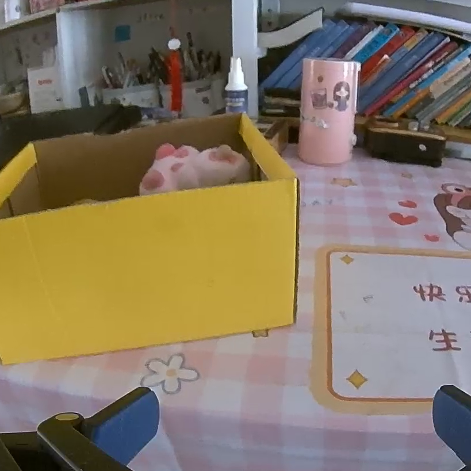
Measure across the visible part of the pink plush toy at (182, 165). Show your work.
Real size ≈ 8.8 cm
Edge pixels: (146, 170), (245, 158)
Apparent size = √((245 − 146)² + (170 − 158)²) = 100 px
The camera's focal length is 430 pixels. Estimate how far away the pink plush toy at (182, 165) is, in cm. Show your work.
Depth = focal length × real size ÷ apparent size = 430 × 8.8 ÷ 100 = 37.8 cm
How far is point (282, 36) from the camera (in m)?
0.663
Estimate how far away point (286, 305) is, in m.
0.312
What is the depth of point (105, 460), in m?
0.074
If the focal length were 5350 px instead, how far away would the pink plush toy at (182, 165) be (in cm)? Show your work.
Depth = focal length × real size ÷ apparent size = 5350 × 8.8 ÷ 100 = 470.8 cm
